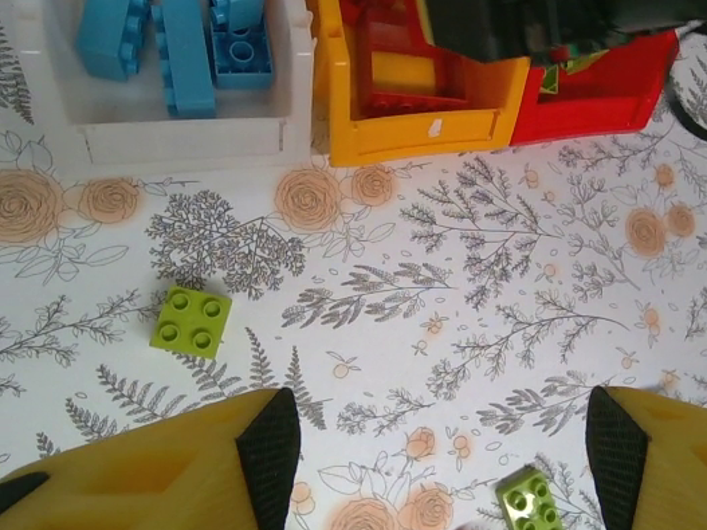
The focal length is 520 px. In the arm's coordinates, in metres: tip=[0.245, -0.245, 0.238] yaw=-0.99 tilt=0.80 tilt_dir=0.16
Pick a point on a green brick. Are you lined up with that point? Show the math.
Green brick: pixel (191, 324)
Going straight down, the gripper lands at: (285, 378)
Gap right in the picture: about -0.051 m
Gap up in the picture: about 0.028 m
Picture right, in the arm's axes = (cos(yaw), sin(yaw)) = (cos(-0.99), sin(-0.99)) = (0.549, -0.836)
Picture up, in the arm's axes = (-sin(yaw), cos(yaw)) = (0.836, 0.549)
Move = gap right * picture right + gap up * picture up = -0.051 * (0.549, -0.836) + 0.028 * (0.836, 0.549) = (-0.005, 0.058) m
Target = tip + move = (0.245, -0.245) + (-0.005, 0.058) = (0.240, -0.187) m
Length of the move = sqrt((-0.005)^2 + 0.058^2) = 0.058 m
Lined up (within 0.02 m)? 0.058 >= 0.02, so no
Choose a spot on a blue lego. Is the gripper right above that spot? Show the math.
Blue lego: pixel (191, 98)
Going straight down, the gripper lands at: (285, 378)
Gap right in the picture: about -0.062 m
Gap up in the picture: about 0.142 m
Picture right, in the arm's axes = (cos(yaw), sin(yaw)) = (cos(-0.99), sin(-0.99)) = (0.549, -0.836)
Picture up, in the arm's axes = (-sin(yaw), cos(yaw)) = (0.836, 0.549)
Move = gap right * picture right + gap up * picture up = -0.062 * (0.549, -0.836) + 0.142 * (0.836, 0.549) = (0.085, 0.130) m
Target = tip + move = (0.245, -0.245) + (0.085, 0.130) = (0.330, -0.115) m
Length of the move = sqrt(0.085^2 + 0.130^2) = 0.155 m
Lined up (within 0.02 m)? 0.155 >= 0.02, so no
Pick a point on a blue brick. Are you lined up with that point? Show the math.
Blue brick: pixel (110, 35)
Going straight down, the gripper lands at: (285, 378)
Gap right in the picture: about -0.103 m
Gap up in the picture: about 0.171 m
Picture right, in the arm's axes = (cos(yaw), sin(yaw)) = (cos(-0.99), sin(-0.99)) = (0.549, -0.836)
Picture up, in the arm's axes = (-sin(yaw), cos(yaw)) = (0.836, 0.549)
Move = gap right * picture right + gap up * picture up = -0.103 * (0.549, -0.836) + 0.171 * (0.836, 0.549) = (0.086, 0.180) m
Target = tip + move = (0.245, -0.245) + (0.086, 0.180) = (0.331, -0.065) m
Length of the move = sqrt(0.086^2 + 0.180^2) = 0.199 m
Lined up (within 0.02 m)? 0.199 >= 0.02, so no
